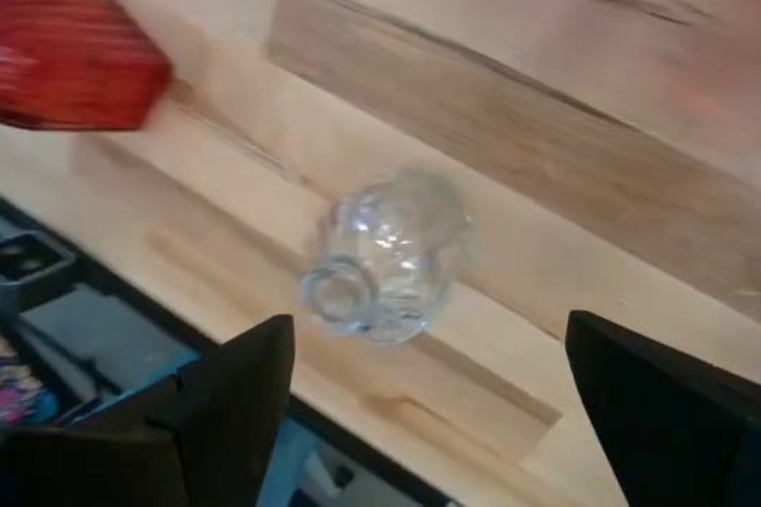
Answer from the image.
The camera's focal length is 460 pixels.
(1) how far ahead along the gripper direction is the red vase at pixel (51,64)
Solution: 11.6 cm
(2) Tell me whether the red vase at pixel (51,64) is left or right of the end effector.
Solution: left
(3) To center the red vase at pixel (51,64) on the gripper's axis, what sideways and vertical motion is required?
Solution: 15.7 cm to the left / 6.4 cm up
